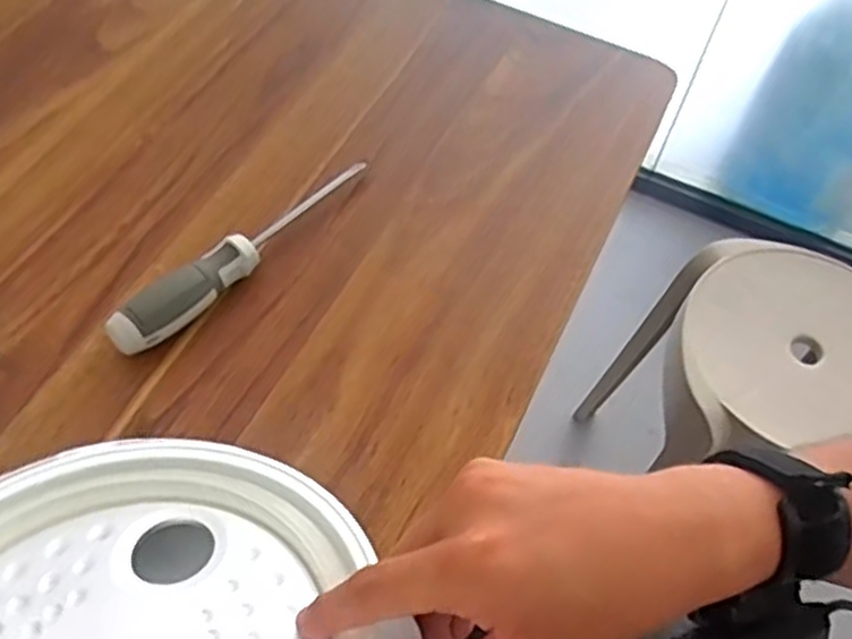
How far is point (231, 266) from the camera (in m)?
0.436
